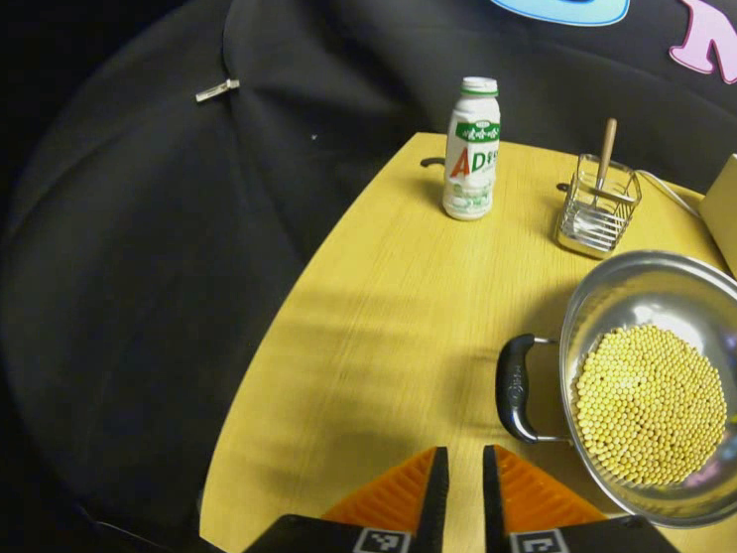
**Estimate the camera's range to the point at (382, 387). Use m. A rough figure will do. Answer in JSON.**
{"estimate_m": 0.25}

**What distance separates the point at (238, 367) from the camera? Use m. A rough figure will do. Answer in JSON.**
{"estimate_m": 0.71}

**Seen from the camera, which is farther off, the point at (637, 271) or the point at (410, 75)? Answer in JSON.**
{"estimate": "point at (410, 75)"}

